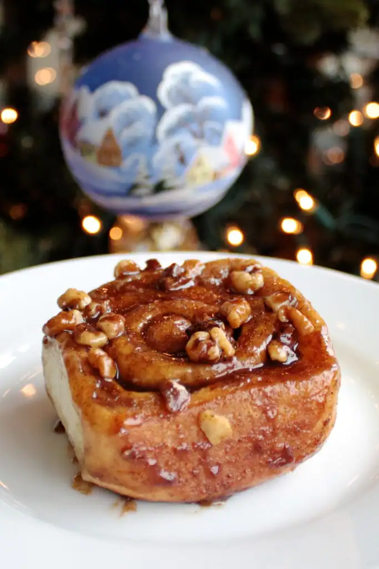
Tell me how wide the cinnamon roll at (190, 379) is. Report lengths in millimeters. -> about 89 millimeters
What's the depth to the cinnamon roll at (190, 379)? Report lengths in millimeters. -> about 264 millimeters
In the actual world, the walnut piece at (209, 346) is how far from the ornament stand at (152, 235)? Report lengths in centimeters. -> about 19.9 centimeters
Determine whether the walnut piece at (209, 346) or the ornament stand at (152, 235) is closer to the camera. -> the walnut piece
